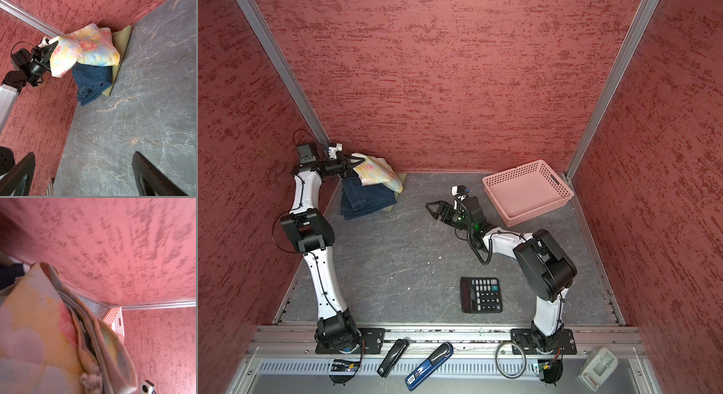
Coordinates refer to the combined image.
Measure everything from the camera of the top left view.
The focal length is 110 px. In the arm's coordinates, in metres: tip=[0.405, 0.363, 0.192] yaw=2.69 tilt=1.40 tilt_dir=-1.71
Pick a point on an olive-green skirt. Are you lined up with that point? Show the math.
Olive-green skirt: at (122, 39)
Spot straight below the gripper: (191, 179)
Offset right in the image ≈ 0.025 m (measured parallel to the ground, though from here the point appears left of the landing spot)
Offset up in the image ≈ 0.360 m
Image right, in the arm's axes = (cos(yaw), sin(yaw)) = (cos(2.69), sin(2.69)) = (-0.900, 0.436)
Image up, in the arm's axes = (-sin(yaw), cos(yaw)) = (-0.436, -0.900)
Move = offset right * image right + offset up * image up = 0.025 * (-0.900, 0.436) + 0.360 * (-0.436, -0.900) = (-0.179, -0.313) m
Target = tip + move = (0.405, 0.363) + (-0.179, -0.313) = (0.226, 0.050) m
Length of the move = sqrt((-0.179)^2 + (-0.313)^2) = 0.361 m
Lined up (within 0.02 m)? 0.361 >= 0.02, so no
